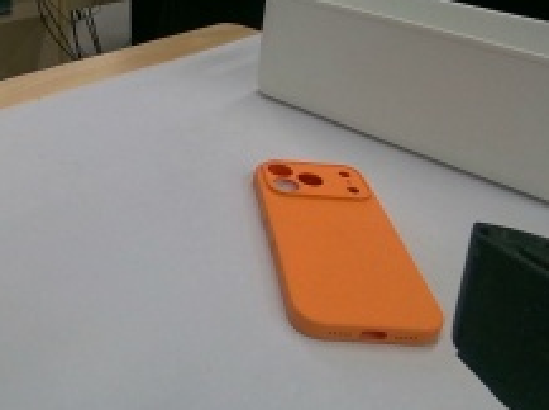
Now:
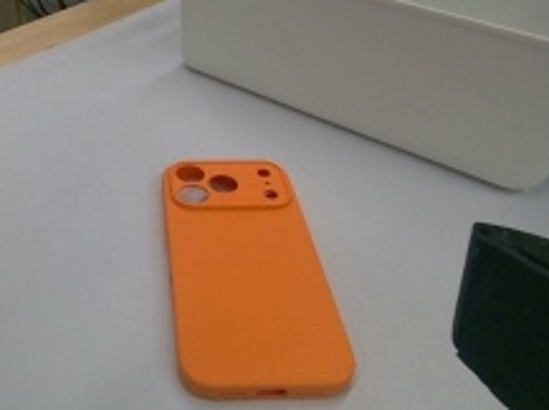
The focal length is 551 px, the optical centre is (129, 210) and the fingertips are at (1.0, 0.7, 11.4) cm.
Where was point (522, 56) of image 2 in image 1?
out of view
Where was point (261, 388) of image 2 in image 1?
[365, 329]
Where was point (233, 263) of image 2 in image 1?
[327, 237]
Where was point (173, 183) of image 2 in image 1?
[266, 175]
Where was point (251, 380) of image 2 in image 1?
[355, 322]
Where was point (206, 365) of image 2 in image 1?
[314, 307]
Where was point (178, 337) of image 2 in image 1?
[286, 288]
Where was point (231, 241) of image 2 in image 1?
[323, 221]
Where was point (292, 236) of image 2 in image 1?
[375, 221]
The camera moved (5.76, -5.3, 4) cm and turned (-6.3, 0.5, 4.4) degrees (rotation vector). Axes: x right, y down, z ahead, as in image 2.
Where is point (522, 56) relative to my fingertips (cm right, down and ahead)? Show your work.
Match in image 1: out of view, so can't triangulate
Estimated depth ≈ 28.1 cm
Right of the camera ≈ 20.3 cm
Down from the camera ≈ -7.9 cm
From the fingertips = (right, down, depth) - fingertips = (20.3, -7.9, 28.1) - (1.0, 0.7, 11.4) = (19.3, -8.6, 16.7) cm
Between the fingers? no
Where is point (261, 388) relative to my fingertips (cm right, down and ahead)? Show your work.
Match in image 1: (365, 329)
Lens distortion: small
Corrected for the turn = (365, 329) rotated by (6.3, -0.5, -4.4) degrees = (362, 249)
Parallax in y = 249 - 388 = -139 px
Pixels from centre = 249 - 210 = 39 px
Depth = (focal length * move down - pixels from centre * move ahead) / parallax = (551 * (-5.3) - 39 * 4) / (-139) = (-2920.3 - 156) / (-139) = -3076.3 / (-139) = 22.1 cm
Right of the camera = (x - centre x) * depth / focal length = (261 - 129) * 22.1 / 551 = 5.3 cm
Down from the camera = (y - centre y) * depth / focal length = (388 - 210) * 22.1 / 551 = 7.1 cm
From the fingertips = (right, down, depth) - fingertips = (5.3, 7.1, 22.1) - (1.0, 0.7, 11.4) = (4.3, 6.4, 10.7) cm
Between the fingers? no
